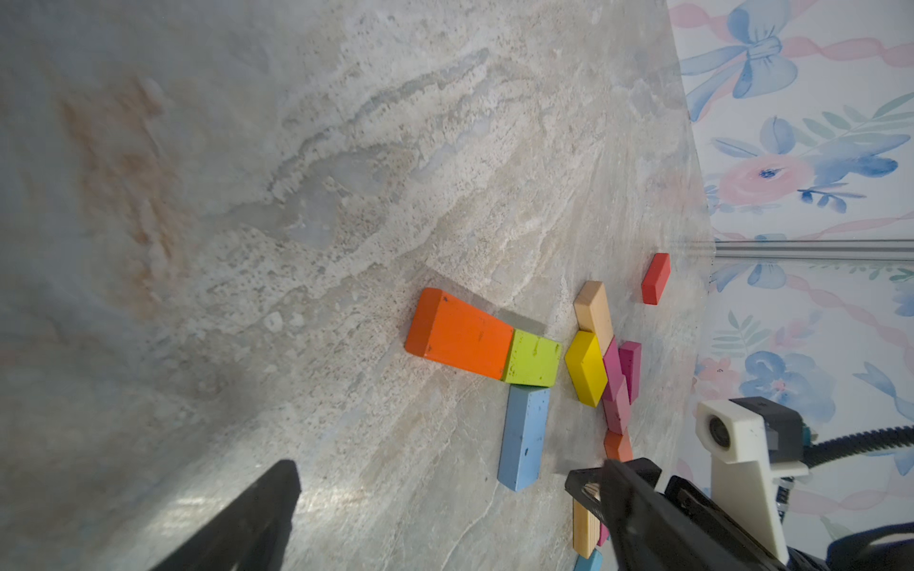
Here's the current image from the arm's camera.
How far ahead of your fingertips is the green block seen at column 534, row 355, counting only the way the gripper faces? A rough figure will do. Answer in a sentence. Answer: The forward offset of the green block seen at column 534, row 355 from the gripper's fingertips along the approach axis is 9 cm.
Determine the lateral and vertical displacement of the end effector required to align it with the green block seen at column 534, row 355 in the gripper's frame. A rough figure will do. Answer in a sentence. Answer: The alignment correction needed for the green block seen at column 534, row 355 in the end effector's frame is 5 cm to the right and 3 cm down.
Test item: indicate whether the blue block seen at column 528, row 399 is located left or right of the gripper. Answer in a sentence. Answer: To center on the blue block seen at column 528, row 399, the arm must translate right.
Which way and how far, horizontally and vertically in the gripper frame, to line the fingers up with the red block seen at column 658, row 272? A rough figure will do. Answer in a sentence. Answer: Aligning the claw with the red block seen at column 658, row 272 in gripper coordinates takes 25 cm to the right and 6 cm down.
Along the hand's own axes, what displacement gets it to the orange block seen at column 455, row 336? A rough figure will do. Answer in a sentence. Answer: The gripper-frame move from the fingertips to the orange block seen at column 455, row 336 is 0 cm to the right, 0 cm up and 6 cm forward.
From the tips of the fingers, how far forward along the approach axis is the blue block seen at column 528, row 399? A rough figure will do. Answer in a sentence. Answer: The approach depth from the fingertips to the blue block seen at column 528, row 399 is about 9 cm.
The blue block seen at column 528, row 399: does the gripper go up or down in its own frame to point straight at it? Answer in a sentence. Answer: In the gripper's own frame, pointing straight at the blue block seen at column 528, row 399 requires the gripper to move down.
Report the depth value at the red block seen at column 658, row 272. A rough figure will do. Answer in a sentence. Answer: The photo places the red block seen at column 658, row 272 at a depth of 38 cm.
